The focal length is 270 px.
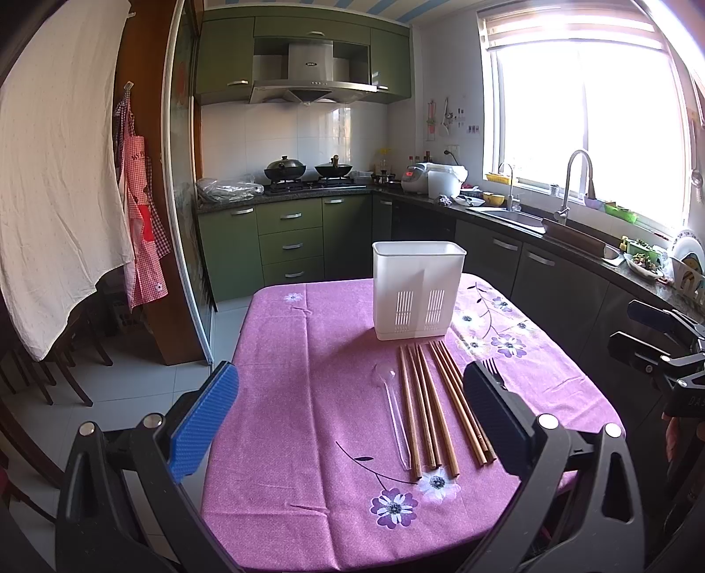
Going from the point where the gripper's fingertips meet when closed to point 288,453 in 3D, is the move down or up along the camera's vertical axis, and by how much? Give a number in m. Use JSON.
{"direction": "down", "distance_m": 0.156}

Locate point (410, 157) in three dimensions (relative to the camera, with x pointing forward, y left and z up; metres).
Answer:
(2.050, -0.505, 1.102)

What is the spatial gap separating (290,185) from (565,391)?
206.7 centimetres

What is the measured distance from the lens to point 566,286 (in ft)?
2.456

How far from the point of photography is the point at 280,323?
1.681 ft

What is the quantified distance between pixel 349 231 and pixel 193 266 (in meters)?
1.153

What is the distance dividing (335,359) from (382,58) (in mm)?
2380

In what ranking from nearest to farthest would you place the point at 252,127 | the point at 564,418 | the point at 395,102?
the point at 564,418, the point at 252,127, the point at 395,102

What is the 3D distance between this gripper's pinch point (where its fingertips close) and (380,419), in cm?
23.0

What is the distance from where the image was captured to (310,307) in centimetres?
56.4

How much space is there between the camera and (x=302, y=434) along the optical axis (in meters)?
0.293

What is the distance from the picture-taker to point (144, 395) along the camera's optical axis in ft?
3.569

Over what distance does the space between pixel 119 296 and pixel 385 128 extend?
9.026 feet

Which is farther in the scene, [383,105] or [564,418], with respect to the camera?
[383,105]

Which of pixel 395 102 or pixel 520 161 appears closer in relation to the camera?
pixel 520 161

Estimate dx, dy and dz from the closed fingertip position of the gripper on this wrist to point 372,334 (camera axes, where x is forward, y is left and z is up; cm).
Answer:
(34.7, -4.0, -4.7)

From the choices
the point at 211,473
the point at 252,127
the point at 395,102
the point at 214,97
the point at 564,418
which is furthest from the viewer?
the point at 395,102

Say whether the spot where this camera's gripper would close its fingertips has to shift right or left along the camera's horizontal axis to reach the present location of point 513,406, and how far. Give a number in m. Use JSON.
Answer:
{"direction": "right", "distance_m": 0.055}

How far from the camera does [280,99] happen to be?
5.968ft

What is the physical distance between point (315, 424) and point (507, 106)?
2.085 m

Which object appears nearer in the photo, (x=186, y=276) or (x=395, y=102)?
(x=186, y=276)

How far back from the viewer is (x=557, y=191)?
1157mm

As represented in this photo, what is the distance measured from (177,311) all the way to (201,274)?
1.528ft

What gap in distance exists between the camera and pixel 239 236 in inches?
67.95

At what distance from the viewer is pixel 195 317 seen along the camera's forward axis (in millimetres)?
1233

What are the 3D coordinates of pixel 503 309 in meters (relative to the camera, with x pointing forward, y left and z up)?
(0.540, -0.347, -0.046)

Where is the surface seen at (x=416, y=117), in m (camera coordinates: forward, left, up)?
(1.927, -0.565, 1.454)
